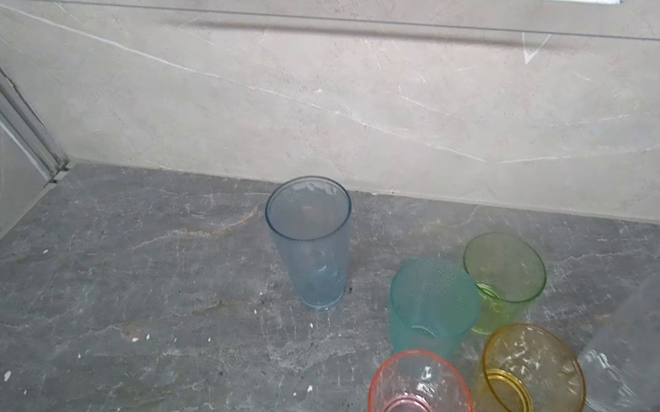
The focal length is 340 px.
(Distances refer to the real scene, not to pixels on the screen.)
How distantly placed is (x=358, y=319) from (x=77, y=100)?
53.9 centimetres

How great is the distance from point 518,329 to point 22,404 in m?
0.51

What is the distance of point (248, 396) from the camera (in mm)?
354

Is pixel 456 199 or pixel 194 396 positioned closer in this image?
pixel 194 396

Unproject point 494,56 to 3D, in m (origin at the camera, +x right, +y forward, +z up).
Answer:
(0.195, 0.402, 0.163)

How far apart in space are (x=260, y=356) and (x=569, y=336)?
361mm

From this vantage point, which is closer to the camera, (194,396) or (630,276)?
(194,396)

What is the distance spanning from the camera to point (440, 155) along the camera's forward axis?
501 millimetres

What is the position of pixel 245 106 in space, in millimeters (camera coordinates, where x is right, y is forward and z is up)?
(-119, 527, 131)

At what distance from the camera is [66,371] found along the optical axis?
1.285ft

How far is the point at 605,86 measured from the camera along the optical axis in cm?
39.0

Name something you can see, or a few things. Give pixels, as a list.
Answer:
- pink glass (418, 408)

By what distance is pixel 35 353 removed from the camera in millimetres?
409

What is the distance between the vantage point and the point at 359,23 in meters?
0.42

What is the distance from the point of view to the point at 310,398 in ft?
1.14

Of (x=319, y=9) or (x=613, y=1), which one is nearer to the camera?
(x=613, y=1)

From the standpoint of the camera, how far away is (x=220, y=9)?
0.45m

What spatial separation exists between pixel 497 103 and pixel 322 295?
1.047 ft
